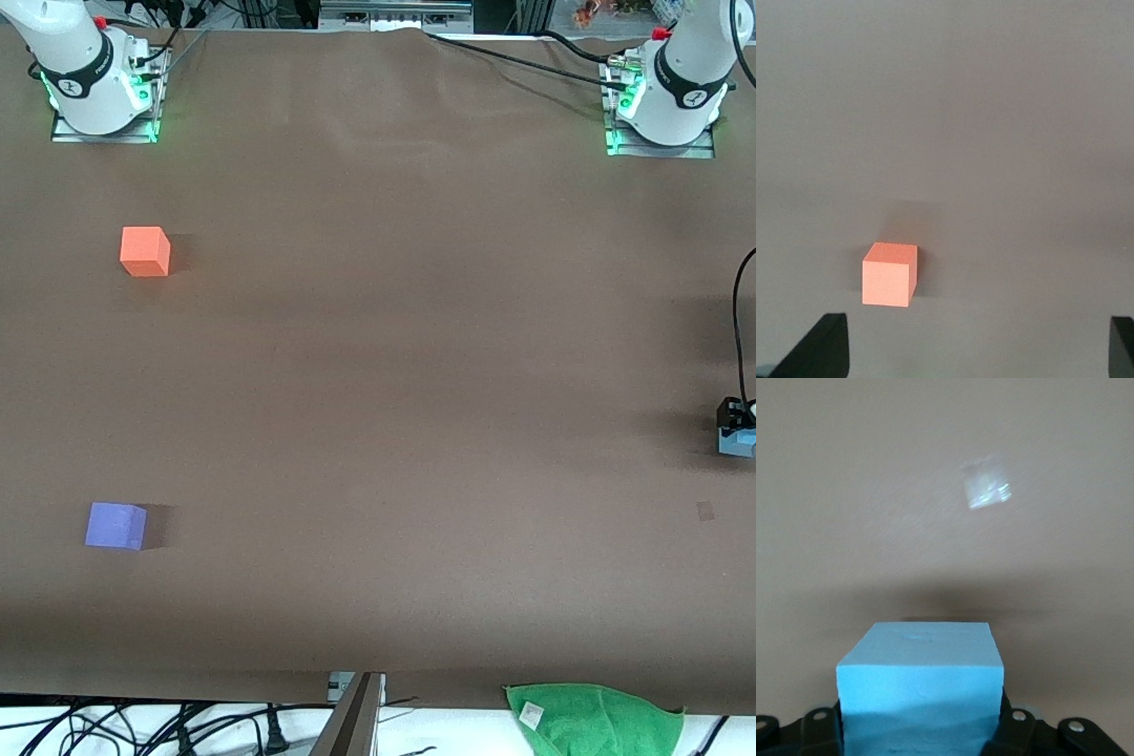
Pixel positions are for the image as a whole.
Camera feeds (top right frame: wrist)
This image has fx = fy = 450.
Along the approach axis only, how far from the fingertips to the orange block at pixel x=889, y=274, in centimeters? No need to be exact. 40
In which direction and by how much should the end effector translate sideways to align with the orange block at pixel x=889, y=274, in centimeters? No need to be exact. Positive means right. -14
